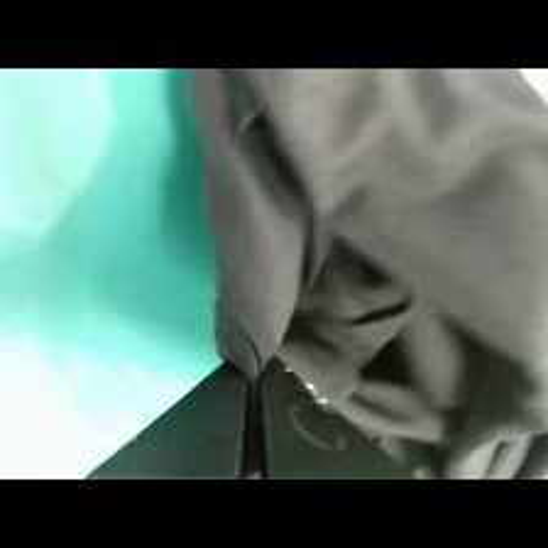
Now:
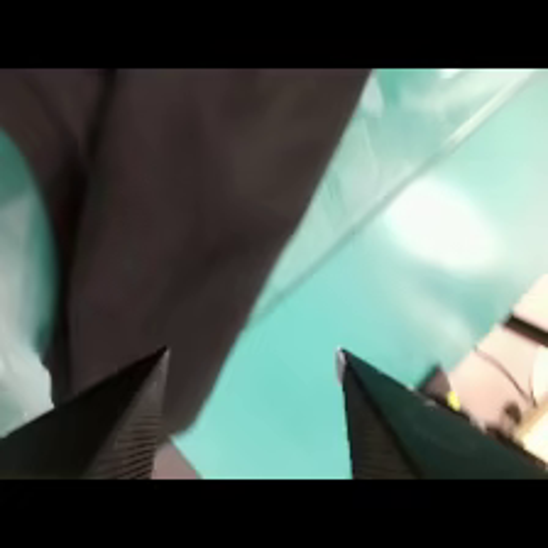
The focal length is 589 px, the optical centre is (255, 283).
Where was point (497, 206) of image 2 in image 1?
out of view
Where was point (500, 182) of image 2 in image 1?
out of view
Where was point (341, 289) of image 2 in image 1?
out of view
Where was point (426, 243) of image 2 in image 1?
out of view
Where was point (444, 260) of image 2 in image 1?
out of view
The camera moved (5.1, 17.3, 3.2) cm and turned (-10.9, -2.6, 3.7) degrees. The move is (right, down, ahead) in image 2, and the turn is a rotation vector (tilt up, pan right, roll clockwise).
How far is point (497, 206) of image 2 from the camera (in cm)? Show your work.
Same point in image 1: out of view, so can't triangulate
Estimated depth ≈ 45.4 cm
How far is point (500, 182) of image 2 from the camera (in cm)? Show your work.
Same point in image 1: out of view, so can't triangulate
Estimated depth ≈ 44.8 cm
